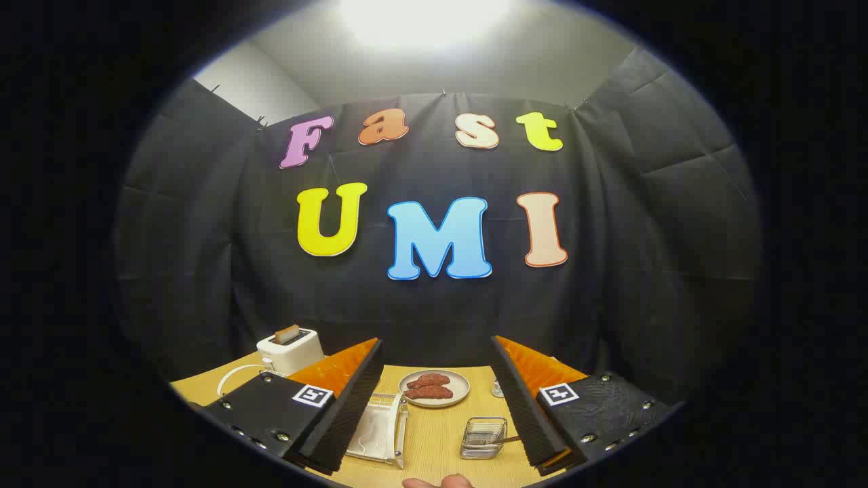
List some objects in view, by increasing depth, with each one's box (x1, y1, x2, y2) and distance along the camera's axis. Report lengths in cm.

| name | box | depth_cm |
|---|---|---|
| white toaster | [257, 325, 324, 376] | 45.1 |
| bread slice | [275, 325, 300, 344] | 47.5 |
| reddish brown meat | [405, 385, 453, 399] | 48.6 |
| white round plate | [398, 369, 470, 408] | 52.5 |
| reddish brown meat | [407, 373, 450, 390] | 55.2 |
| blue letter M | [387, 197, 492, 280] | 72.9 |
| yellow letter U | [297, 182, 367, 257] | 74.1 |
| purple letter F | [279, 116, 334, 169] | 77.7 |
| orange letter A | [358, 108, 409, 145] | 78.0 |

